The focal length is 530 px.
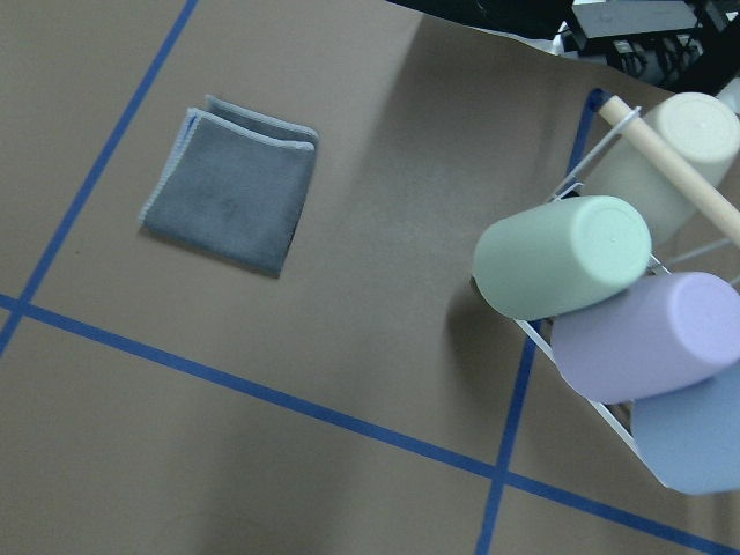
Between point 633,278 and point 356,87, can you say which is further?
point 356,87

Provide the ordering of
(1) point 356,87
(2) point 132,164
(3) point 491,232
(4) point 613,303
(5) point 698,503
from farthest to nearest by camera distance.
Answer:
(1) point 356,87
(2) point 132,164
(5) point 698,503
(3) point 491,232
(4) point 613,303

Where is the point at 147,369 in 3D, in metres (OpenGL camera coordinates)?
(-0.175, -0.073, -0.417)

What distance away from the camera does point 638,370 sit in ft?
1.045

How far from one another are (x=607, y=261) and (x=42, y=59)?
0.515 m

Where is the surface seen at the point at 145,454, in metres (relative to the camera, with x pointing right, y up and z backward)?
(-0.169, -0.134, -0.399)

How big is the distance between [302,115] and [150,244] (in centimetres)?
17.7

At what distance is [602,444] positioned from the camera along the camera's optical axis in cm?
42.0

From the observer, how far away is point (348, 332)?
0.434m

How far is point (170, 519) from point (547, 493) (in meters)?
0.281

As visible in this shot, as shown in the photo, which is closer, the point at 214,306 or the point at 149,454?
the point at 149,454

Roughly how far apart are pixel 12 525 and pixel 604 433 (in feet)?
1.467

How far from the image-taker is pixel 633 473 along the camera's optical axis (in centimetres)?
41.5

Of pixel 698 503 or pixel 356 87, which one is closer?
pixel 698 503

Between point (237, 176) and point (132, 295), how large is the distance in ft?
0.429

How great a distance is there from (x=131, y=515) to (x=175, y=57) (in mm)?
395

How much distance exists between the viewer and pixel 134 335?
16.69 inches

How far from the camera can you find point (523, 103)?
50.7 centimetres

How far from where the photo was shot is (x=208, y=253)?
0.447m

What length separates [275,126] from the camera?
0.474 meters

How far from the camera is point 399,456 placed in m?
0.409

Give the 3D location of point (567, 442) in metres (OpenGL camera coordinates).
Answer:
(0.153, -0.131, -0.419)

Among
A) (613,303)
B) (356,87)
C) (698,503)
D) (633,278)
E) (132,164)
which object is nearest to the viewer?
(633,278)
